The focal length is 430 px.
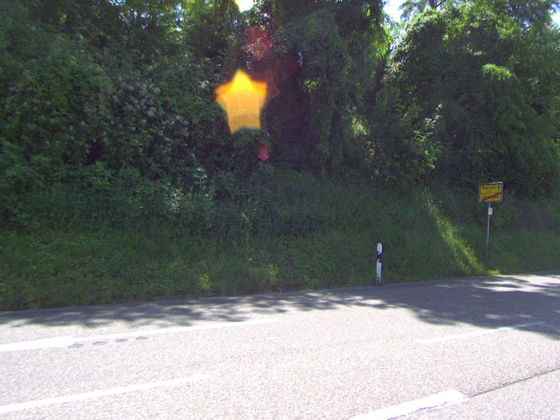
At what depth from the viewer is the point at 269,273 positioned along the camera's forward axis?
10.8 metres

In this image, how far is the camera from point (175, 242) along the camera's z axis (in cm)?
1071

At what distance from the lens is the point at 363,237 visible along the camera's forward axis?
44.8ft

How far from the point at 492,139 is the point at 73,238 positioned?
1802 cm

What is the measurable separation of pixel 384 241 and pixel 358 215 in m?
1.25

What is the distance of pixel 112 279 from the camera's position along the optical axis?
9059 millimetres

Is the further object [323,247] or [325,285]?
[323,247]

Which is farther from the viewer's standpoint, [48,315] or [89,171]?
[89,171]

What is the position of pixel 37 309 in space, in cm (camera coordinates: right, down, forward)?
(-453, 178, 779)

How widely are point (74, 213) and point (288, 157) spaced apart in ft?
26.5

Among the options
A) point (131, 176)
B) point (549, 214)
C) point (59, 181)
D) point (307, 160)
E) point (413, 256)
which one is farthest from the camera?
point (549, 214)

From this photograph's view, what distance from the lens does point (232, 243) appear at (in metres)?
11.4

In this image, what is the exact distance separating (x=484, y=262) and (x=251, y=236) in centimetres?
871

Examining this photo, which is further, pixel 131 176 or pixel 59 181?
pixel 131 176

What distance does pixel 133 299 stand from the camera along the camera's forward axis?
8.71m

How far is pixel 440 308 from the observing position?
8.45 meters

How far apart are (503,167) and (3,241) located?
20.6m

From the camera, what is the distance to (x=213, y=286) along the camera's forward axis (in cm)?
1003

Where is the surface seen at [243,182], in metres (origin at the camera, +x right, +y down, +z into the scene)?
(-1.26, -0.91, 14.73)

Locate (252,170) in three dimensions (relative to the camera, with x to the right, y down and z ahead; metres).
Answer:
(-1.01, -1.36, 15.41)

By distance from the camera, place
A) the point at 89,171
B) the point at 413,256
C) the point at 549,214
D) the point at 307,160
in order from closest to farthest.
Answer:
the point at 89,171 < the point at 413,256 < the point at 307,160 < the point at 549,214

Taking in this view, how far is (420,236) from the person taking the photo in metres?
15.2

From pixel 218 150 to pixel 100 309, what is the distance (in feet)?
23.4
